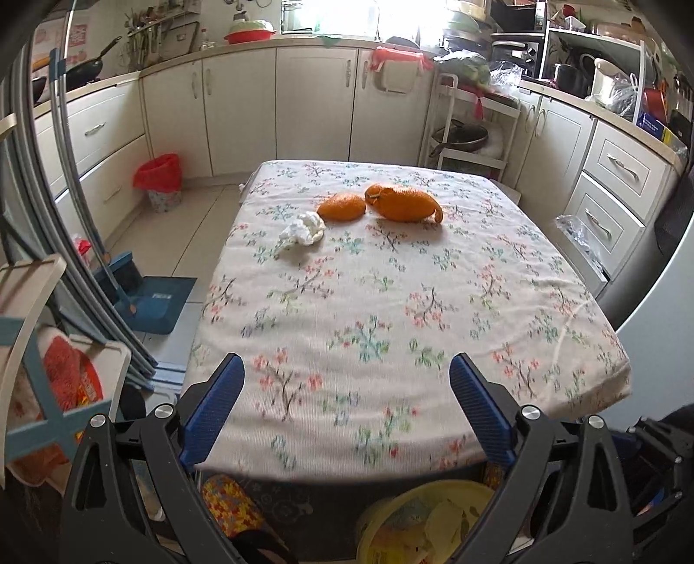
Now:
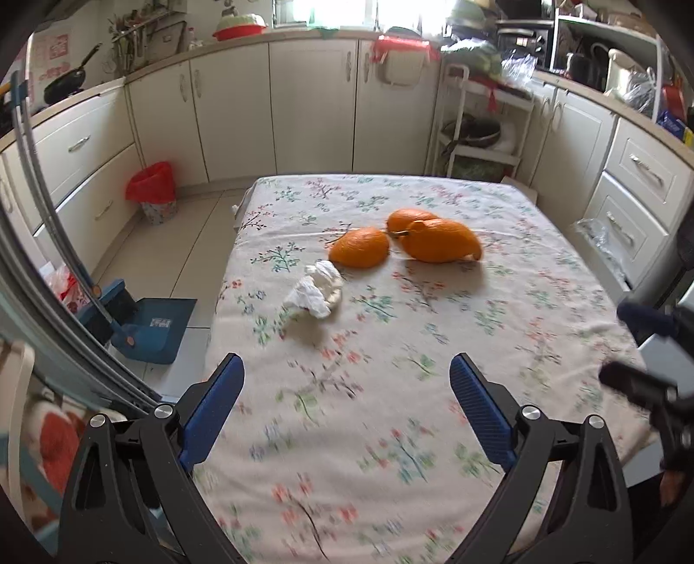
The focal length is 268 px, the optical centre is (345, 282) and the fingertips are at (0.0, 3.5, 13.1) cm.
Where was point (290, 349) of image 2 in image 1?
[281, 266]
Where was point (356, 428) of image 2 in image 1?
[327, 317]
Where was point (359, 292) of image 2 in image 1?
[338, 235]
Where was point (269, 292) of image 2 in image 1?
[268, 232]
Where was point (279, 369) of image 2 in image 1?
[271, 278]
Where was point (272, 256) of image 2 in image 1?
[272, 211]
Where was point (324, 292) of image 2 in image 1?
[310, 230]
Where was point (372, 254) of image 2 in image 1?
[350, 211]
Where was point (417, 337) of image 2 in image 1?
[381, 265]
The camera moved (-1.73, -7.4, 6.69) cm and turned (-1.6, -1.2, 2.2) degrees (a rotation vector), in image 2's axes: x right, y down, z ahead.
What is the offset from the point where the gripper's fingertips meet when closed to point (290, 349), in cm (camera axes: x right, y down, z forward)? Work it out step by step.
In image 1: (281, 266)
Lens distortion: small
Corrected for the turn = (281, 266) rotated by (1.6, 1.2, -2.2) degrees = (286, 261)
Parallax in y = 261 − 349 = -88 px
Pixels from centre = 261 − 282 = -21 px
Depth = (focal length × move down − pixels from centre × move ahead) ÷ parallax = (268 × (-7.4) − (-21) × 6.69) ÷ (-88) = (-1983.2 − (-140.49)) ÷ (-88) = -1842.71 ÷ (-88) = 20.9 cm
Right of the camera ≈ -4.4 cm
Down from the camera ≈ 5.4 cm
From the fingertips = (right, down, depth) − fingertips = (-4.4, 5.4, 20.9) − (0.0, 3.5, 13.1) = (-4.4, 1.9, 7.8) cm
Between the fingers? no
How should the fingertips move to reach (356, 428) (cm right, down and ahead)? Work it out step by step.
In image 1: (327, 317)
Lens distortion: too large to triangulate
Depth by eye ≈ 16.1 cm
Right of the camera ≈ 0.8 cm
Down from the camera ≈ 9.8 cm
From the fingertips = (right, down, depth) − fingertips = (0.8, 9.8, 16.1) − (0.0, 3.5, 13.1) = (0.8, 6.3, 3.0) cm
Between the fingers? no
